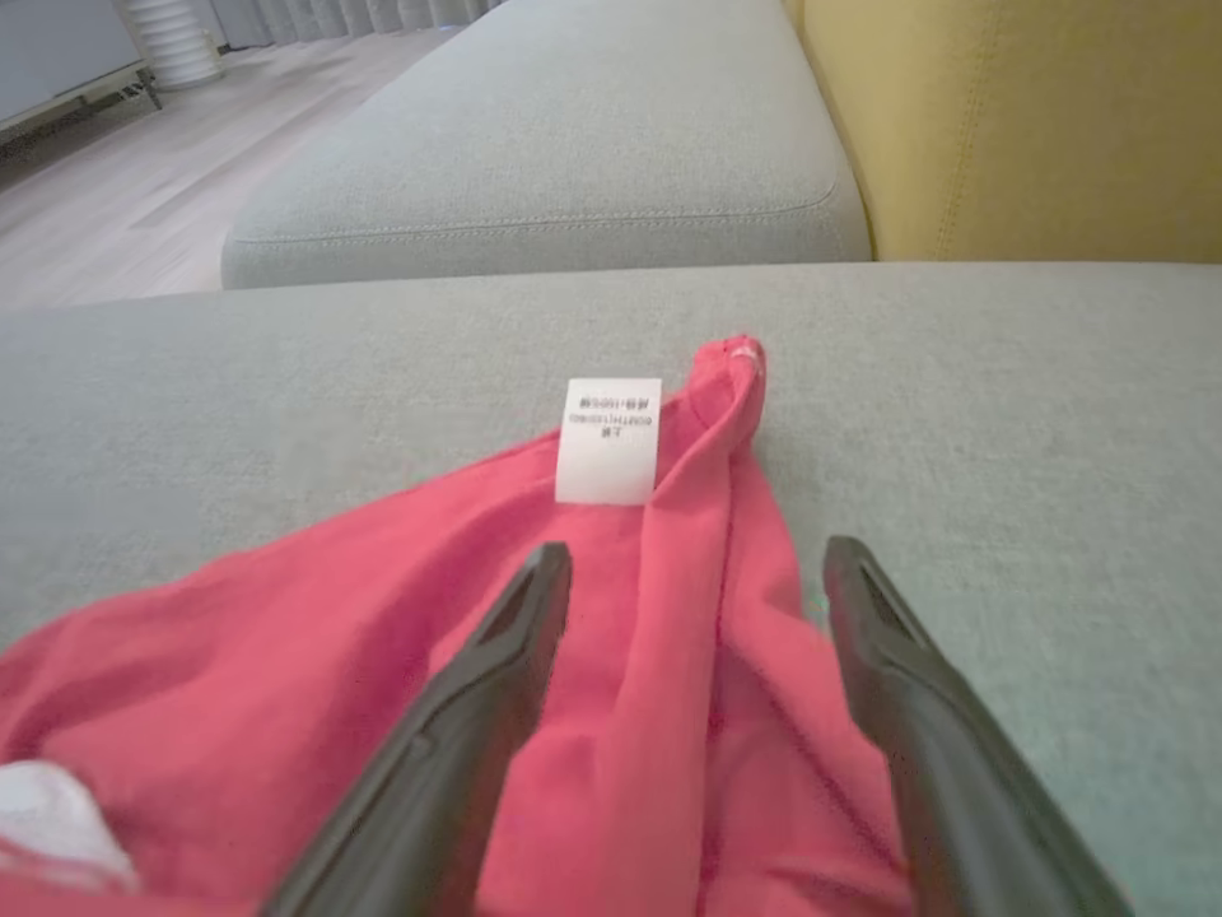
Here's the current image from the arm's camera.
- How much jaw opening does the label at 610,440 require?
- 2.5 cm wide.
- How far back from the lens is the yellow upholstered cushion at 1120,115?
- 35.2 cm from the camera.
